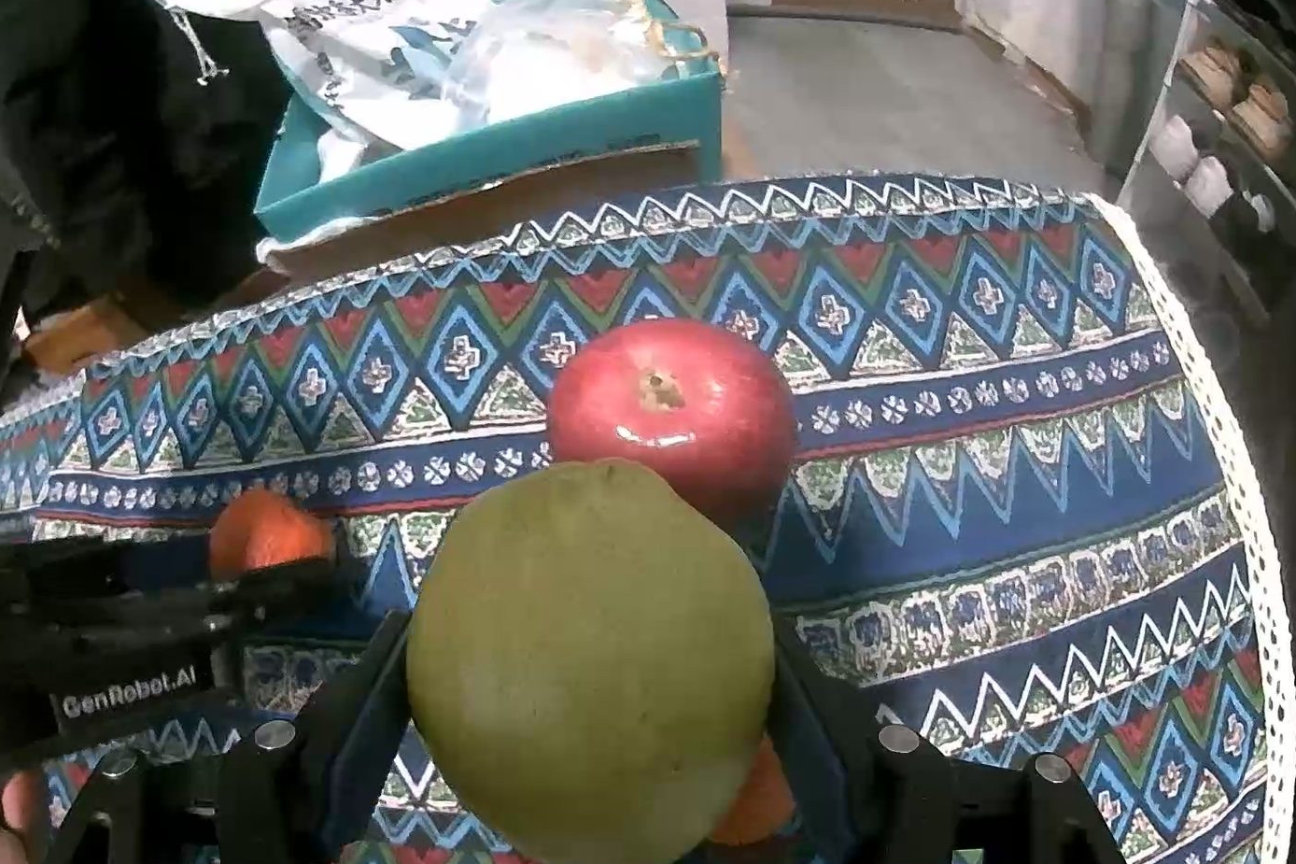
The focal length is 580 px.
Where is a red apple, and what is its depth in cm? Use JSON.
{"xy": [679, 396], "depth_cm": 14.1}
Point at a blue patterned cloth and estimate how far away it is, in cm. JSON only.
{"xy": [1006, 535], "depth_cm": 15.9}
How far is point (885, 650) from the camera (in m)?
0.157
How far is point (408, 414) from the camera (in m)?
0.214
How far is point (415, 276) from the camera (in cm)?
21.7
